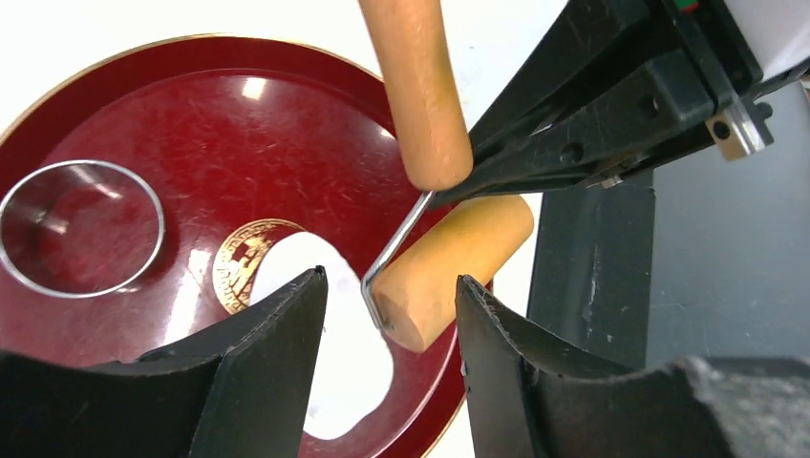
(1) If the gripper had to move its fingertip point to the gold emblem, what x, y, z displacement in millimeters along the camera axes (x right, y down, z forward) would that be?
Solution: -96, -10, 118
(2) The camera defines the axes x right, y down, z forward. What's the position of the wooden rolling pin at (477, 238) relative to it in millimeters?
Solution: 37, 2, 203
